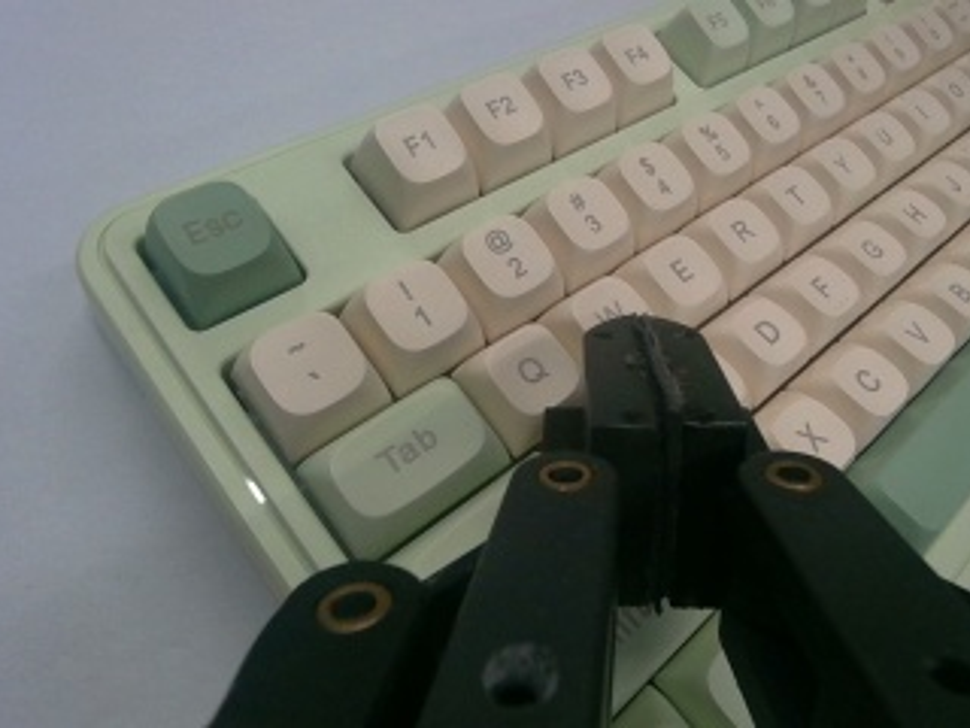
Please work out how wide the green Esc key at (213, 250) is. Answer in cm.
1.9cm.
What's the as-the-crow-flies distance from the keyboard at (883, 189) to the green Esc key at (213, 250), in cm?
14.4cm.
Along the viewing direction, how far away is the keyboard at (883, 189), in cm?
15.7cm.
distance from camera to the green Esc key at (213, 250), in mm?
99mm.
